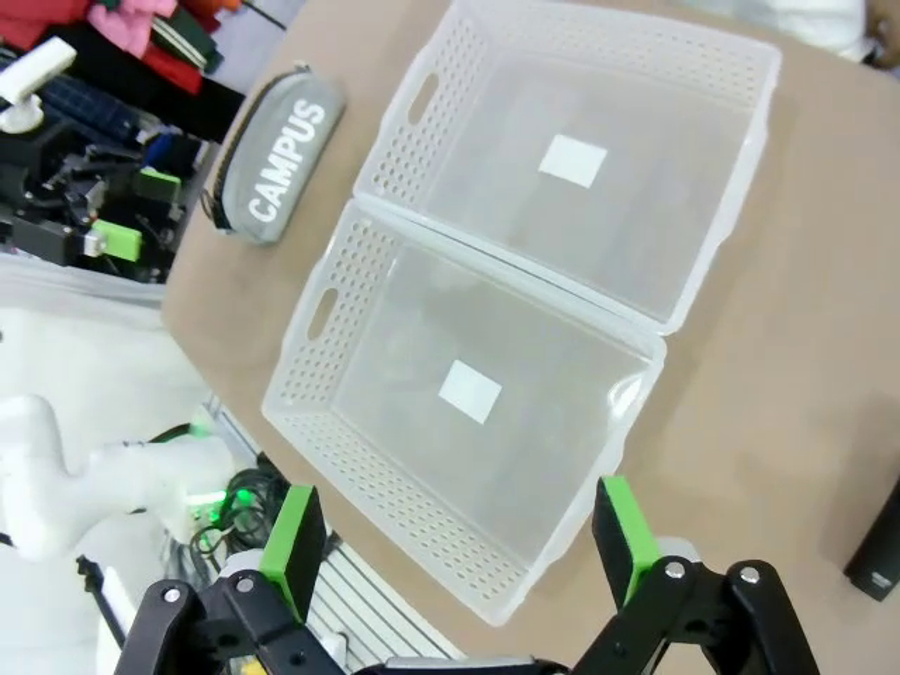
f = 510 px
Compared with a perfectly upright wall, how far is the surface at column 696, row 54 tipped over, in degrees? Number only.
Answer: 5
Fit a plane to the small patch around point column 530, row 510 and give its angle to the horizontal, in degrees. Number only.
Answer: 1
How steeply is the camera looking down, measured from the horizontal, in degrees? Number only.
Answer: 57
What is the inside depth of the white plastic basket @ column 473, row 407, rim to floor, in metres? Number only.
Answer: 0.072
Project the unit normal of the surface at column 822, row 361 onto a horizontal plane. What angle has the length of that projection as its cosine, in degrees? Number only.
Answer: 90
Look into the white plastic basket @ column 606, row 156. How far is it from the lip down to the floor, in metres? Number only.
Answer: 0.074
